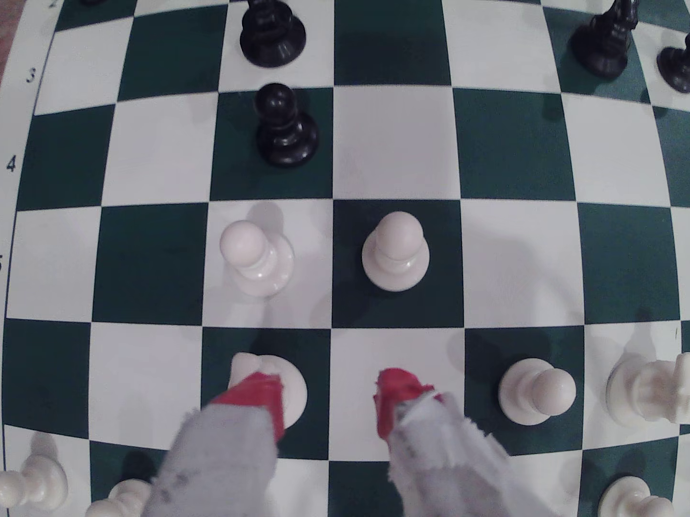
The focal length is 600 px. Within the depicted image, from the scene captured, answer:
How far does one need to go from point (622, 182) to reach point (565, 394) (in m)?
0.078

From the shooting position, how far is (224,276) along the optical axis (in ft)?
0.549

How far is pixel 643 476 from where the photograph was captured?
0.148 m

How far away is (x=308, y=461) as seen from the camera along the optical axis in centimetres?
15.6

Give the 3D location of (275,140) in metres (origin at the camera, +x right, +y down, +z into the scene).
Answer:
(-0.019, -0.033, 0.162)

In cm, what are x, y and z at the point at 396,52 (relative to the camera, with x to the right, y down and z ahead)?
(1.7, -6.6, 17.9)

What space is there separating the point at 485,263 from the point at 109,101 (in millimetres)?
133

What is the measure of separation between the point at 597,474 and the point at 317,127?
0.438 ft

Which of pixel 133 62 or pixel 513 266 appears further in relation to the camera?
pixel 133 62

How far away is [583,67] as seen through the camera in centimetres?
17.5

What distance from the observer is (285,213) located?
170 millimetres

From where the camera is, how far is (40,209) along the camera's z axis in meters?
0.176

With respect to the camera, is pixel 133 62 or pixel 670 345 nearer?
pixel 670 345

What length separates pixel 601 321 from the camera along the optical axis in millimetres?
159

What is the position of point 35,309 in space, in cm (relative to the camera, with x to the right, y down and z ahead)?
(-10.0, 1.6, 16.9)

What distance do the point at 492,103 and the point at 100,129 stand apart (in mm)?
128

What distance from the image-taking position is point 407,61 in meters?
0.178

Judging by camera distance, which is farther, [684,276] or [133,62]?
[133,62]

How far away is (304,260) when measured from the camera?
167 millimetres

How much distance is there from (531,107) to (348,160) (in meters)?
0.061
